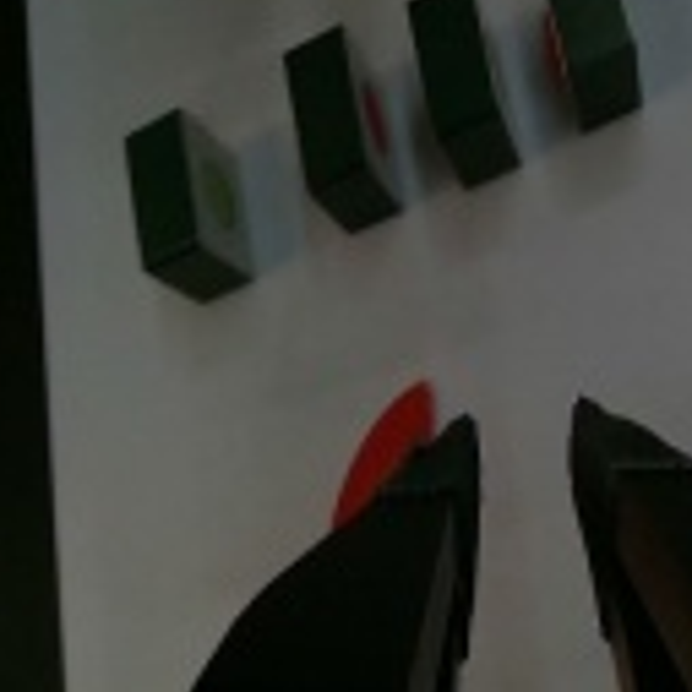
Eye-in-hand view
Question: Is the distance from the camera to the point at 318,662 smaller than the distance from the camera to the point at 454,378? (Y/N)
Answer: Y

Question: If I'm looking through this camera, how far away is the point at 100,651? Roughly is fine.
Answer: 31 centimetres

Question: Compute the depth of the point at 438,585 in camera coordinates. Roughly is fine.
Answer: 10 centimetres

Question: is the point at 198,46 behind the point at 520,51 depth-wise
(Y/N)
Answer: Y

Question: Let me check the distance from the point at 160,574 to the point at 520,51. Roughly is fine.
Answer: 18 centimetres

